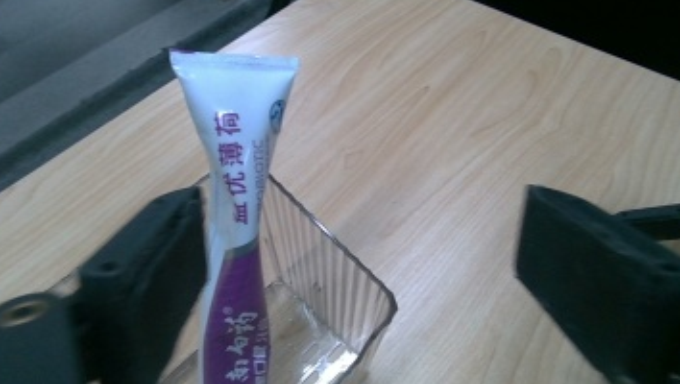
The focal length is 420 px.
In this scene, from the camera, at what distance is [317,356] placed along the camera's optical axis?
23.8 cm

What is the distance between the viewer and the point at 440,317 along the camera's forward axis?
0.249 meters

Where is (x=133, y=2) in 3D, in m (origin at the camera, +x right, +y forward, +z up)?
(-0.766, 1.489, 0.702)

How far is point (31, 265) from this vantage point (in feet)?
0.882

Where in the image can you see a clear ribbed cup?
(333, 292)

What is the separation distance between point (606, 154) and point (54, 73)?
1.503 meters

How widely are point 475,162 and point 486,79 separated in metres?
0.094

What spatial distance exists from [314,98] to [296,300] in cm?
17.6

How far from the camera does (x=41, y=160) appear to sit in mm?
1081

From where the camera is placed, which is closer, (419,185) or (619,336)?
(619,336)

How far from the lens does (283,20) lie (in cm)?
41.9

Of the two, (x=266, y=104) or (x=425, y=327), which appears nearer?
(x=266, y=104)

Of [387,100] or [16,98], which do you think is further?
[16,98]

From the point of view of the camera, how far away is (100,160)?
1.046 ft

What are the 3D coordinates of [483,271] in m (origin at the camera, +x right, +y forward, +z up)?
(0.089, 0.266, -0.050)

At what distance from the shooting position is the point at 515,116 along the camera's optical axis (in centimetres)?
34.0

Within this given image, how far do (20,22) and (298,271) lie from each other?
5.871 ft

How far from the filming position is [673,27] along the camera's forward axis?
0.972m
